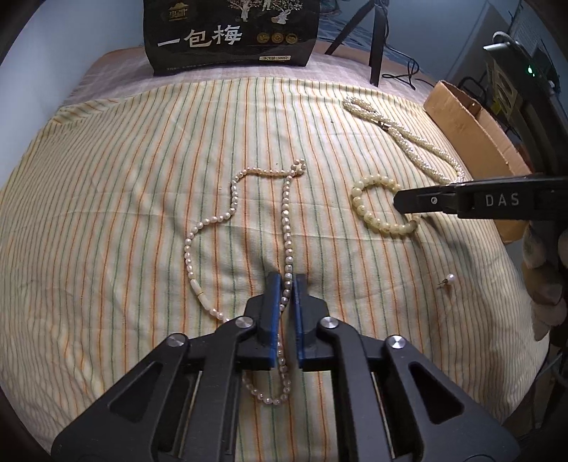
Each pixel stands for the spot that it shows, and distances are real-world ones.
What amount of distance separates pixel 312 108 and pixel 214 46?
0.168 metres

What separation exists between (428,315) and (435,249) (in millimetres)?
55

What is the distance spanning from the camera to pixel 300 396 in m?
0.091

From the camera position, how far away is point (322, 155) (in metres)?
0.172

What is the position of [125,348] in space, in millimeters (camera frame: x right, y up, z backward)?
(-90, -70, -84)

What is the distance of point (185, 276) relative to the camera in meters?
0.112

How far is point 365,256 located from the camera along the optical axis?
136 millimetres

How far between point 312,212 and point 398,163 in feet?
0.374

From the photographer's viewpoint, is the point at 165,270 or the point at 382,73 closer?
the point at 165,270

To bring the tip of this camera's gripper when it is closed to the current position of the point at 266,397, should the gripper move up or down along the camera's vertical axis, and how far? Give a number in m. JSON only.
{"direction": "down", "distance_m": 0.057}

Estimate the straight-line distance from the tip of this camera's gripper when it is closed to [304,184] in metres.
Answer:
0.069

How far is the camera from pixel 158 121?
0.162m

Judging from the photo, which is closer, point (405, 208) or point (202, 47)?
point (405, 208)

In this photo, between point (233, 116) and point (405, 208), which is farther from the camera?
point (233, 116)

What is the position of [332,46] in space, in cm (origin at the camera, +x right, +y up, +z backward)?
(9.1, 34.3, -31.0)

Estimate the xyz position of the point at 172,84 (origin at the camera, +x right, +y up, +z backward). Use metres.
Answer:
(-0.138, 0.173, -0.202)

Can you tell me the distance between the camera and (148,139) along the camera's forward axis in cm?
15.0

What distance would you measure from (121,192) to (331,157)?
0.547ft

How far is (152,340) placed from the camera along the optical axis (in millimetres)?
91

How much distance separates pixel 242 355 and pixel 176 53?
1.073 ft

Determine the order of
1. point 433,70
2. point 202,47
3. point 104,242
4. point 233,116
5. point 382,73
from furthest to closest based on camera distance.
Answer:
point 433,70, point 382,73, point 202,47, point 233,116, point 104,242

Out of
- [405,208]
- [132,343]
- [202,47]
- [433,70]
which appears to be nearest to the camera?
[132,343]

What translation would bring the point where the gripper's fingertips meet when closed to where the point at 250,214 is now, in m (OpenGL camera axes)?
(-0.021, 0.041, -0.005)

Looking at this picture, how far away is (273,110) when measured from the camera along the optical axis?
0.624ft

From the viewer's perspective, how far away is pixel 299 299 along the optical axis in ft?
0.311

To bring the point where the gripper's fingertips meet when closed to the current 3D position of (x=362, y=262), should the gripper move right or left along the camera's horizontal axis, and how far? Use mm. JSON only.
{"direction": "right", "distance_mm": 50}
